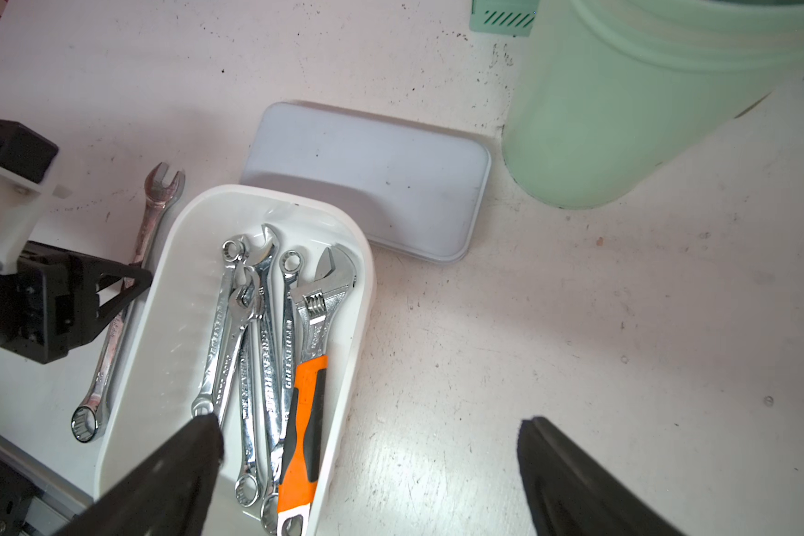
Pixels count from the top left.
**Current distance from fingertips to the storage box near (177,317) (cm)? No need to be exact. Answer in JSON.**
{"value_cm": 24}

